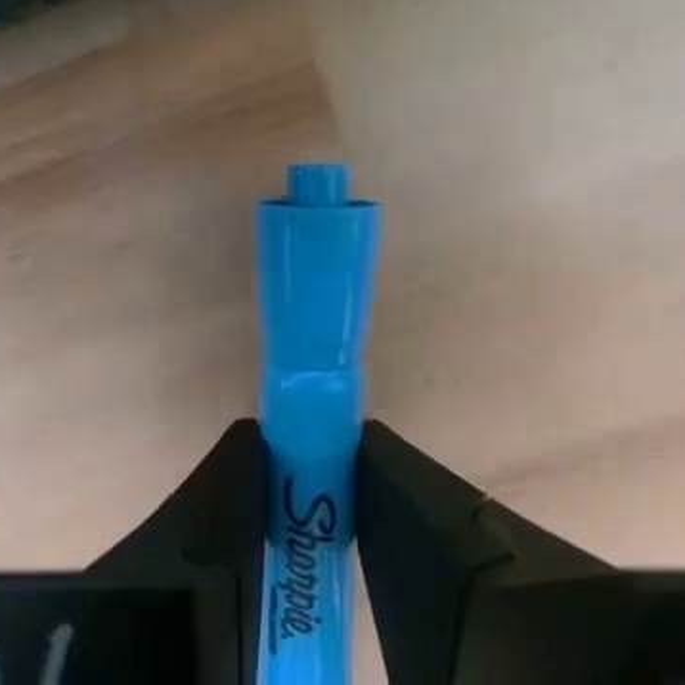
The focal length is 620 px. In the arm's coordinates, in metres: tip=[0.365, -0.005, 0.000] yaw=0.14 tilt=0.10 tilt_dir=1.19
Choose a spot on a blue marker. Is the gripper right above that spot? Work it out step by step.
Blue marker: at (312, 310)
Going straight down, the gripper lands at: (313, 454)
Error right in the image ≈ -0.003 m
Error up in the image ≈ 0.029 m
Image right, in the arm's axes = (cos(yaw), sin(yaw)) = (cos(0.14), sin(0.14)) = (0.990, 0.140)
Image up, in the arm's axes = (-sin(yaw), cos(yaw)) = (-0.140, 0.990)
Move = error right * image right + error up * image up = -0.003 * (0.990, 0.140) + 0.029 * (-0.140, 0.990) = (-0.007, 0.028) m
Target = tip + move = (0.365, -0.005) + (-0.007, 0.028) = (0.358, 0.023) m
Length of the move = sqrt((-0.007)^2 + 0.028^2) = 0.029 m
Lined up (within 0.02 m)? 0.029 >= 0.02, so no
